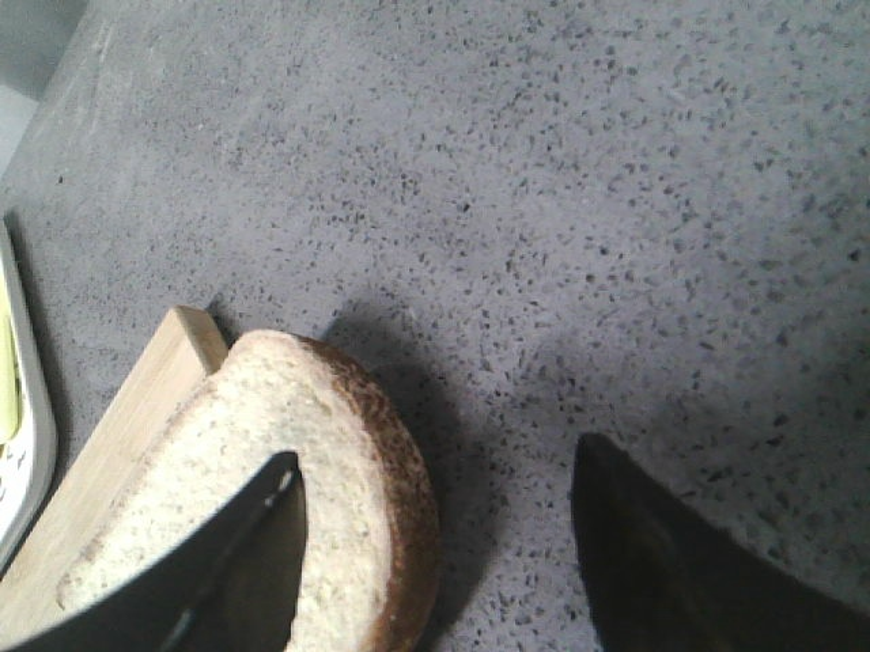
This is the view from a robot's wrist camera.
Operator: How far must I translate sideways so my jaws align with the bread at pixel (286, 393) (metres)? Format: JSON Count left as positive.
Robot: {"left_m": 0.043}
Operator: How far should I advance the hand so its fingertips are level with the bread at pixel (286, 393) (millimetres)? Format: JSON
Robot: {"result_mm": 63}
